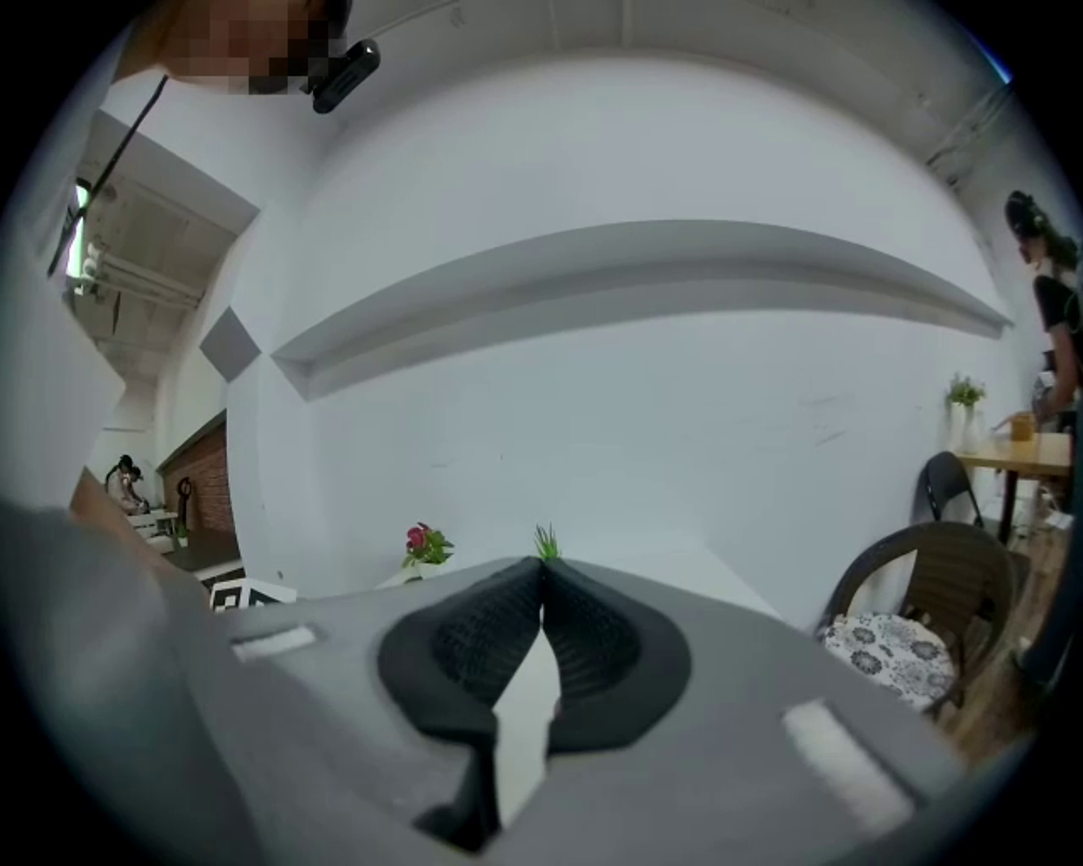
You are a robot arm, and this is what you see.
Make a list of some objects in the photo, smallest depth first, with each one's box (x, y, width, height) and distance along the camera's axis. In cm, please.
1. small green plant: [535, 524, 25, 36]; 52.0 cm
2. small green plant: [401, 523, 53, 45]; 52.0 cm

